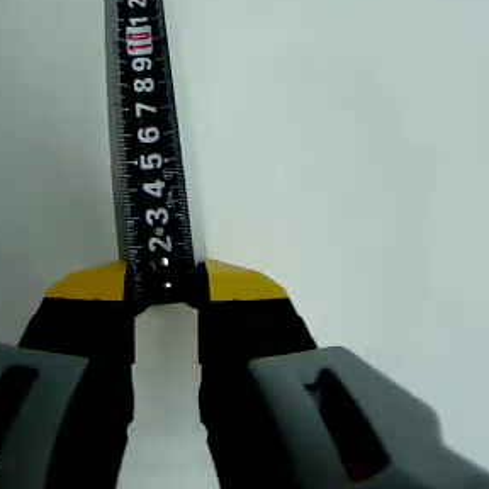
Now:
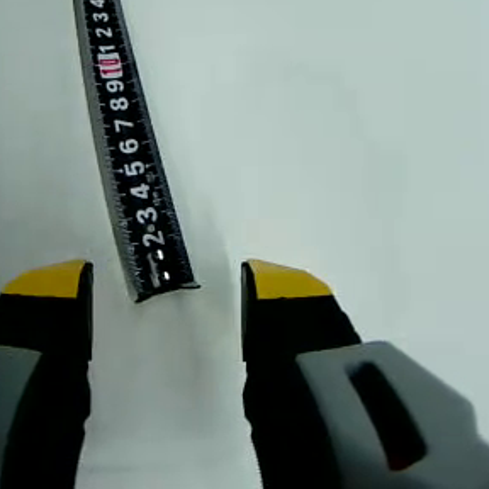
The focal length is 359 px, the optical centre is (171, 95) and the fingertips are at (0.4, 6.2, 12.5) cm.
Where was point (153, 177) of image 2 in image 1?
[171, 174]
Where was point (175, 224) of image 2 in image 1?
[187, 231]
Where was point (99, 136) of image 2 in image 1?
[115, 122]
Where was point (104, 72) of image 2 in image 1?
[131, 47]
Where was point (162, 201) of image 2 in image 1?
[176, 203]
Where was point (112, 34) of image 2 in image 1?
[147, 4]
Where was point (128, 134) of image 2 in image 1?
[149, 121]
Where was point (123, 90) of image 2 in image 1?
[150, 70]
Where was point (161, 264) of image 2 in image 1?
[165, 272]
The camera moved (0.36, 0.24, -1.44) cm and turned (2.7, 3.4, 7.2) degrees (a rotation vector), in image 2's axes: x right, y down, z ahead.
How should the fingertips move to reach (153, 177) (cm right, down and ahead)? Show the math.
Same point in image 1: (171, 174)
Lens distortion: small
Corrected for the turn = (171, 174) rotated by (-2.7, -3.4, -7.2) degrees = (161, 193)
Parallax in y = 193 - 177 = 16 px
Pixels from centre = 193 - 95 = 98 px
Depth = (focal length × move down - pixels from centre × move ahead) / parallax = (359 × 0.24 - 98 × (-1.44)) / 16 = (86.16 - (-141.12)) / 16 = 227.28 / 16 = 14.2 cm
Right of the camera = (x - centre x) × depth / focal length = (153 - 171) × 14.2 / 359 = -0.7 cm
Down from the camera = (y - centre y) × depth / focal length = (177 - 95) × 14.2 / 359 = 3.2 cm
From the fingertips = (right, down, depth) - fingertips = (-0.7, 3.2, 14.2) - (0.4, 6.2, 12.5) = (-1.1, -3.0, 1.7) cm
Between the fingers? no
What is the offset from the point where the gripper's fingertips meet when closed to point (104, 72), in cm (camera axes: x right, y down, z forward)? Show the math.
Same point in image 1: (131, 47)
Lens distortion: small
Corrected for the turn = (131, 47) rotated by (-2.7, -3.4, -7.2) degrees = (105, 70)
Parallax in y = 70 - 72 = -2 px, too small to triangulate
Estimated depth ≈ 16.3 cm
Right of the camera = (x - centre x) × depth / focal length = (104 - 171) × 16.3 / 359 = -3.0 cm
Down from the camera = (y - centre y) × depth / focal length = (72 - 95) × 16.3 / 359 = -1.0 cm
From the fingertips = (right, down, depth) - fingertips = (-3.0, -1.0, 16.3) - (0.4, 6.2, 12.5) = (-3.4, -7.2, 3.8) cm
Between the fingers? no
